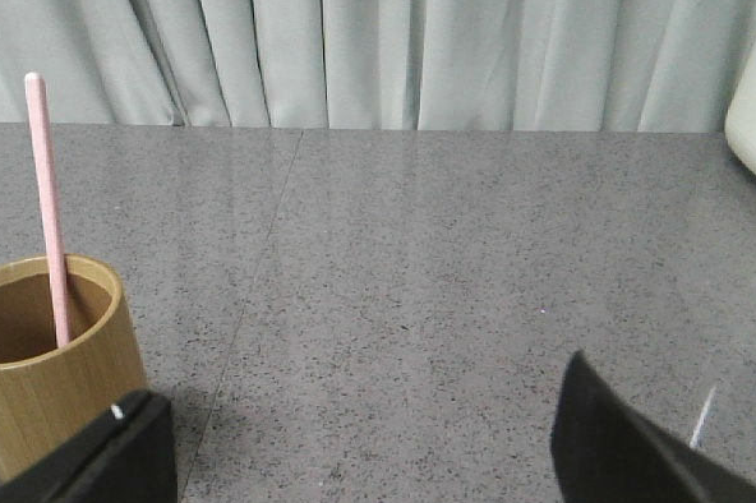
Looking down the gripper's axis, the fingertips are behind the bamboo cylinder by 5.1 inches.
To line up with the bamboo cylinder, the gripper must shift left.
